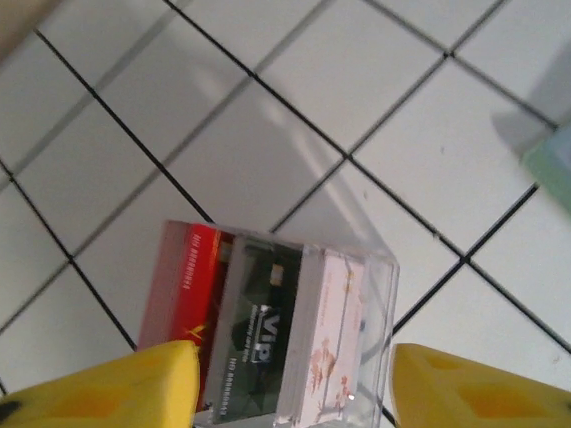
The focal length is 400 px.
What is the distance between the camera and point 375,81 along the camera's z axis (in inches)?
11.01

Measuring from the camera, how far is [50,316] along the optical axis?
296mm

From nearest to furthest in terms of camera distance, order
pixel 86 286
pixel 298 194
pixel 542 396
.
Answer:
pixel 542 396
pixel 298 194
pixel 86 286

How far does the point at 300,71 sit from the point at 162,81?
4.47 inches

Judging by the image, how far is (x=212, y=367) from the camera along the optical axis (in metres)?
0.194

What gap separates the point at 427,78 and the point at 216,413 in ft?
0.804

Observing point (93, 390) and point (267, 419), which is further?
point (267, 419)

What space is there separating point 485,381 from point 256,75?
27.4 centimetres

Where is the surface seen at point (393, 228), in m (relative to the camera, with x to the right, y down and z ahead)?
(0.070, 0.009, 0.255)

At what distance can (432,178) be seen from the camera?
0.840 feet

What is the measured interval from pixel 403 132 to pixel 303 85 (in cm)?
8.1

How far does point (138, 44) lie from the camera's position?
334mm

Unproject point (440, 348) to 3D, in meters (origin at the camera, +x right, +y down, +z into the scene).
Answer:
(0.092, 0.080, 0.233)

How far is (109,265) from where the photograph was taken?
0.965 feet

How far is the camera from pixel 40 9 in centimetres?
37.1

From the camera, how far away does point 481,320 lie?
0.232 metres

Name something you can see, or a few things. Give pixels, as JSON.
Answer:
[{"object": "clear box", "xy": [379, 276]}]

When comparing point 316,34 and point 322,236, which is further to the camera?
point 316,34
